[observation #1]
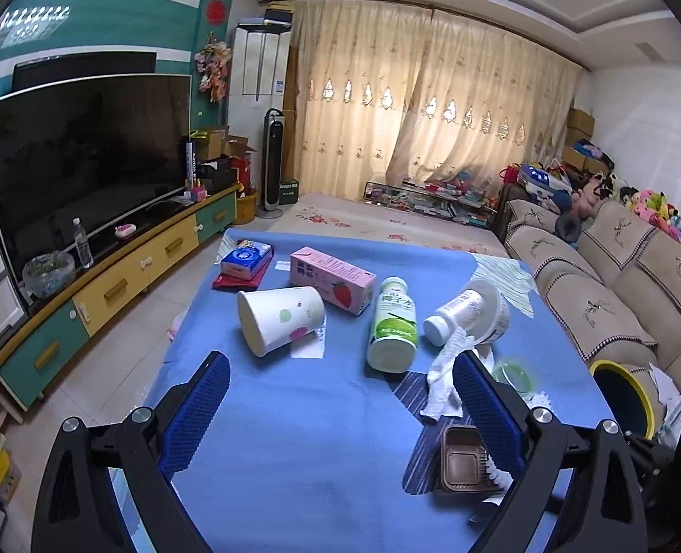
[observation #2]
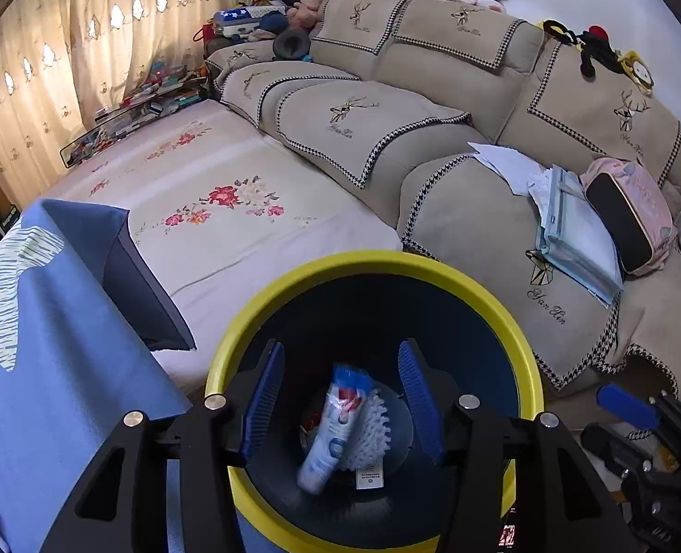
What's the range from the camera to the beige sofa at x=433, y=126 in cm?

About 79.1 cm

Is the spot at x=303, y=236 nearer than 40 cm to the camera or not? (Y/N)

N

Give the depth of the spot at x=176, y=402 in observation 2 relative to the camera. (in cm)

About 18.1 cm

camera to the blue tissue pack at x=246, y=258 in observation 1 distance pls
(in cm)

About 41.4 cm

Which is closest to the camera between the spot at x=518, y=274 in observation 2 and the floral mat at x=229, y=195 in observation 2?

The spot at x=518, y=274 in observation 2

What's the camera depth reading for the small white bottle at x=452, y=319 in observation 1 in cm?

About 33.3 cm

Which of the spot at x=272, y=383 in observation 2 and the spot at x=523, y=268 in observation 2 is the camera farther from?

The spot at x=523, y=268 in observation 2

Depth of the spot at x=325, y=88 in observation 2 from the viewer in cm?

About 97.3 cm

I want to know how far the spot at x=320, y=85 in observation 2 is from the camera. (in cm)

About 100.4 cm

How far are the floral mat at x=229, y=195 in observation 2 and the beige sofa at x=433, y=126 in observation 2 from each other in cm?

About 76.4 cm

